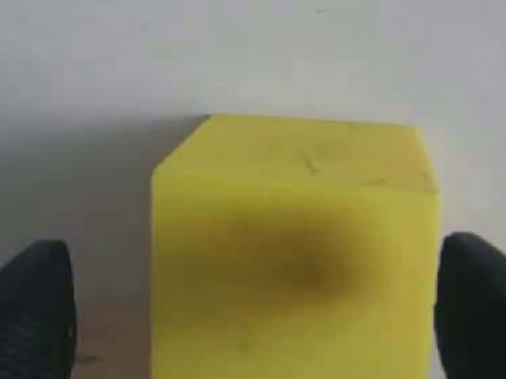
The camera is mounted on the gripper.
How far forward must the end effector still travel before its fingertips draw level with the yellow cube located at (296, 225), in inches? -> 0.8
